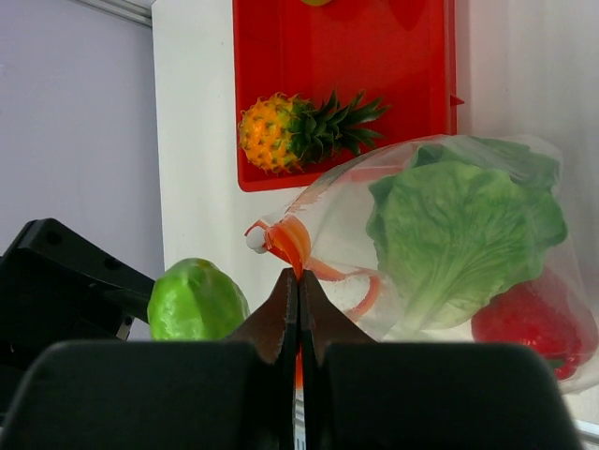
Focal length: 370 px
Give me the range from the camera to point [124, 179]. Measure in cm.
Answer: I'd estimate 82.3 centimetres.
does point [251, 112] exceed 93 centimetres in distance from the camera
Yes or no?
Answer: No.
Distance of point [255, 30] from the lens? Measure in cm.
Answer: It's roughly 51.2 centimetres from the lens.
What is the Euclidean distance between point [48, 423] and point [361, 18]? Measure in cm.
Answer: Just about 51.0 centimetres.
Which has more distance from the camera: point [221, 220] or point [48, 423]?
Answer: point [221, 220]
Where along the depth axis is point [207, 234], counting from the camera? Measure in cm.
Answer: It's roughly 70.9 centimetres from the lens.
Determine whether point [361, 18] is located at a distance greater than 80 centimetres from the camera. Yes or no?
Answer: No.
